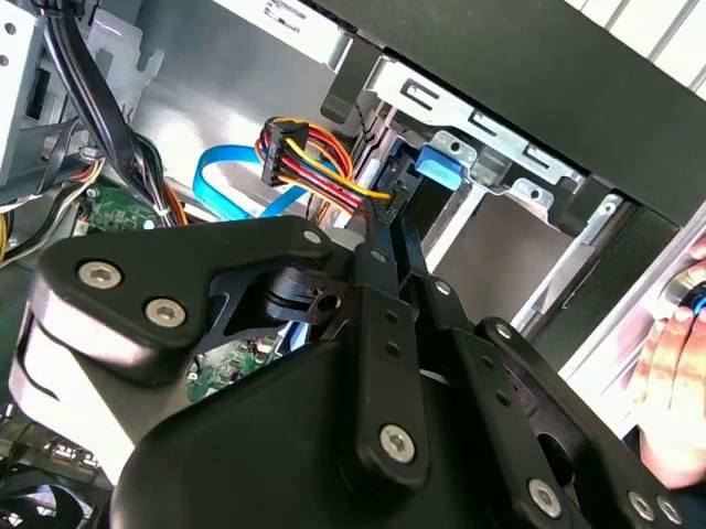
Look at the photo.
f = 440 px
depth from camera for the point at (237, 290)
9.7 cm

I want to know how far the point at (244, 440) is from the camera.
6.3 cm

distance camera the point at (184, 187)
31.6 cm

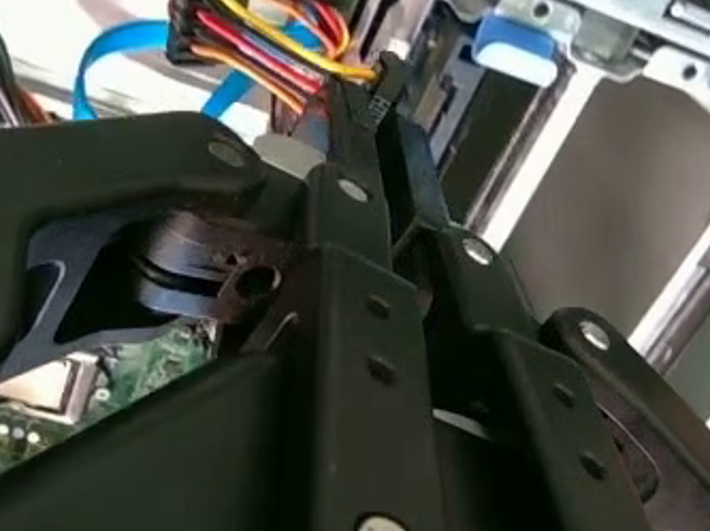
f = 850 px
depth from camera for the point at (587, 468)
9.1 cm

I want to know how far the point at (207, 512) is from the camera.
7.1 cm

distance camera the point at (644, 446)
11.0 cm

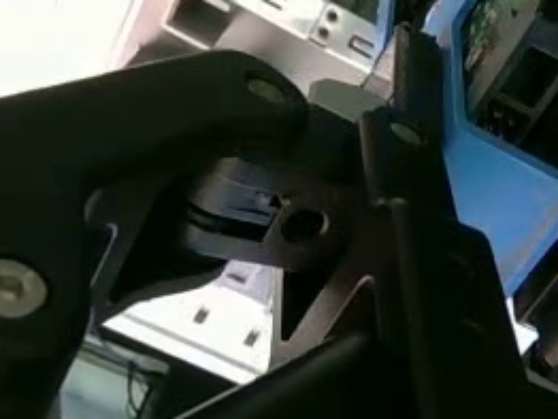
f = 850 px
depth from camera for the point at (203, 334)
63.4 cm

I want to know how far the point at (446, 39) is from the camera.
15.5 cm

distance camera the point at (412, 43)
15.4 cm

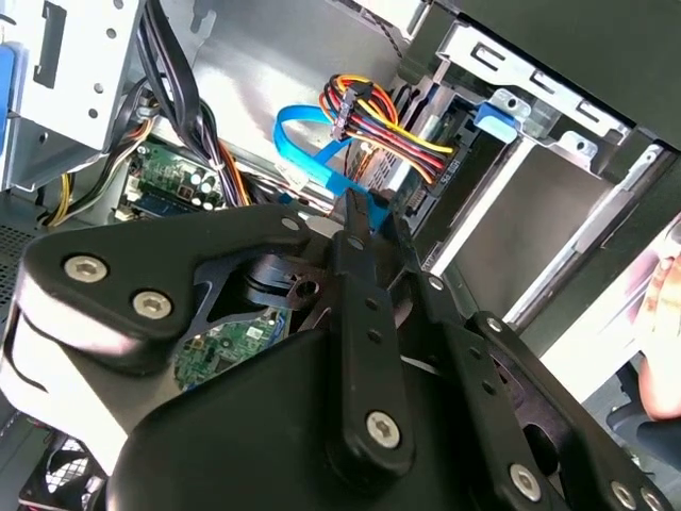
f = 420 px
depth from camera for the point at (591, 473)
8.5 cm

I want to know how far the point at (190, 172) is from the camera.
31.9 cm

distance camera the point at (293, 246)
10.9 cm

